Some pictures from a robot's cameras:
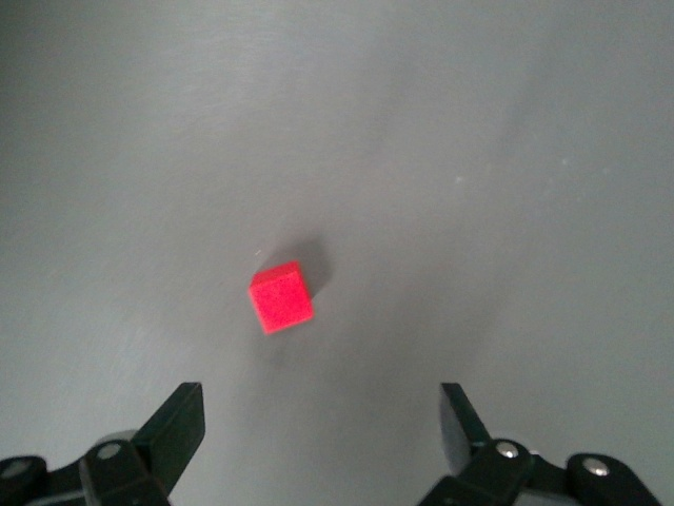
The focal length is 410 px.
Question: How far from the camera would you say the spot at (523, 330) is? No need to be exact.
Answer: 343 millimeters.

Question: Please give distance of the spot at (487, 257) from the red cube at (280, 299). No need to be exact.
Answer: 169 millimeters.

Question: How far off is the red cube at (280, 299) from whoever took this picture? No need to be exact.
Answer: 271 millimeters.

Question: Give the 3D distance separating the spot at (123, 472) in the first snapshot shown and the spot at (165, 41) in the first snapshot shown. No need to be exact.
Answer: 267 millimeters.

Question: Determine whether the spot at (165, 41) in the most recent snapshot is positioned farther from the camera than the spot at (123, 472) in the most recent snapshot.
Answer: Yes.

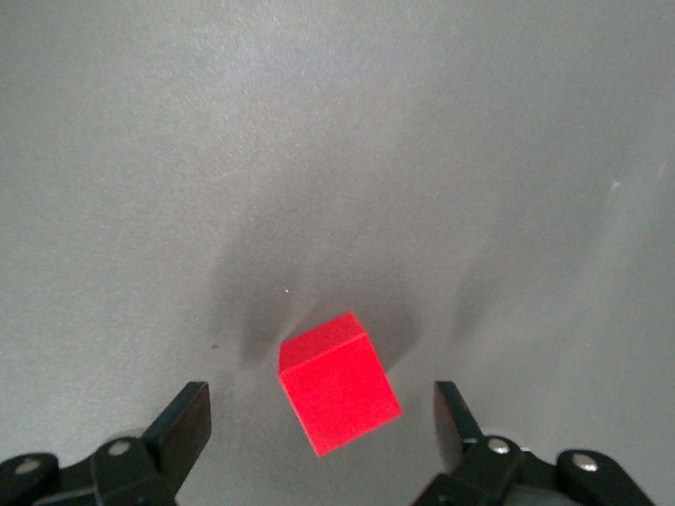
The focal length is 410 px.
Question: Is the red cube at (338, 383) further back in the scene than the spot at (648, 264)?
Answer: No.

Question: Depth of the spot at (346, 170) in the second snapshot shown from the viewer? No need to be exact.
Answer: 177 millimeters.

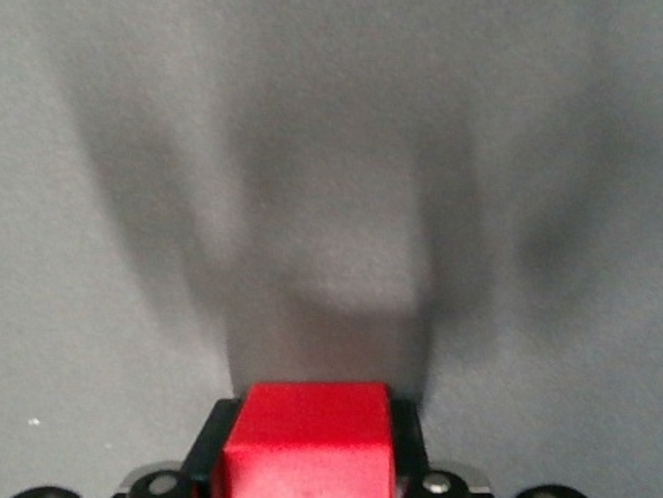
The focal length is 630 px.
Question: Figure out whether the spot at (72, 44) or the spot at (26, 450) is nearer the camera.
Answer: The spot at (72, 44).

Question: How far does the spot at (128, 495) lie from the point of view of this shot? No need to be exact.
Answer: 118 millimeters.

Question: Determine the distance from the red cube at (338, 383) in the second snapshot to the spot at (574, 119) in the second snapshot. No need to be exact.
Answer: 160 millimeters.

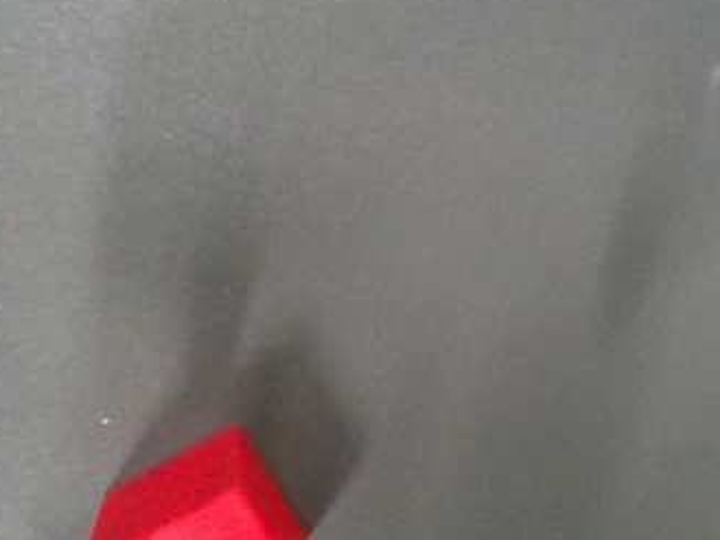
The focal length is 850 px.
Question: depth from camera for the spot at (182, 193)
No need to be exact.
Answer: 184 millimeters.

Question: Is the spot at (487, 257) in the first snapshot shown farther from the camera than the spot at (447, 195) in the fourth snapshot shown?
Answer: Yes.

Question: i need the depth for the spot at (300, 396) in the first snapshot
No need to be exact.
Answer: 334 millimeters.

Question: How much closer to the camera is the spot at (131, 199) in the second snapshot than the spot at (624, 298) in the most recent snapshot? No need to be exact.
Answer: 35 millimeters.

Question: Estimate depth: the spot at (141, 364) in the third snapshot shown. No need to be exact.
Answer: 163 millimeters.

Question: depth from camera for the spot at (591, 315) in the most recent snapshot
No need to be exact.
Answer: 202 millimeters.

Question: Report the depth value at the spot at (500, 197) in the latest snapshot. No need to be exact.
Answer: 194 millimeters.

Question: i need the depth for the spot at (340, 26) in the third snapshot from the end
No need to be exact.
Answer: 173 millimeters.

